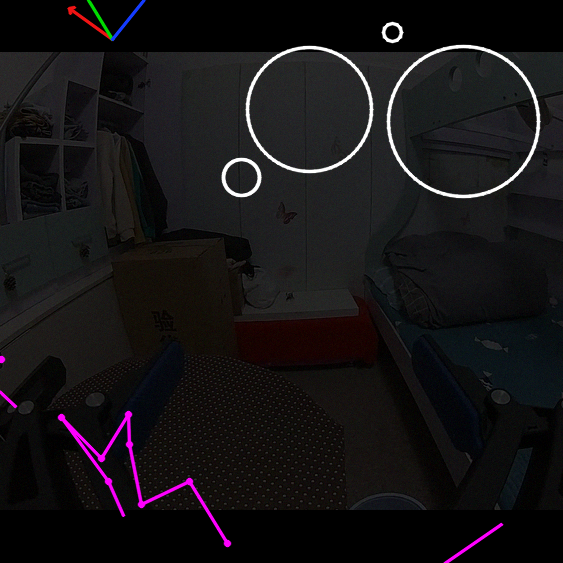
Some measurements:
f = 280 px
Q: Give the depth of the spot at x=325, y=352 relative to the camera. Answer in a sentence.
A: The camera is 1.56m from the spot at x=325, y=352.
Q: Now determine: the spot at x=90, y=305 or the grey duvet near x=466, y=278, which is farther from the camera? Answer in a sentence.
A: The grey duvet near x=466, y=278 lies farther out.
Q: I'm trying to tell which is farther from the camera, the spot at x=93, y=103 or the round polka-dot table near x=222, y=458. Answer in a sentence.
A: That would be the spot at x=93, y=103.
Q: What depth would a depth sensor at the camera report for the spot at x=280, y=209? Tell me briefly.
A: Depth: 1.68m.
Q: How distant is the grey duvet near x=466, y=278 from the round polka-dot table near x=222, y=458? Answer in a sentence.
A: It comes to 1.23m.
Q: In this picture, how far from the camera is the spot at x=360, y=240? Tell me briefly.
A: Around 1.72m.
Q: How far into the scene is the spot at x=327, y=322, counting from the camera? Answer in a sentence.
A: It's roughly 1.51m from the lens.
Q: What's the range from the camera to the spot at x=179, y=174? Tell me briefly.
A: About 1.56m from the camera.
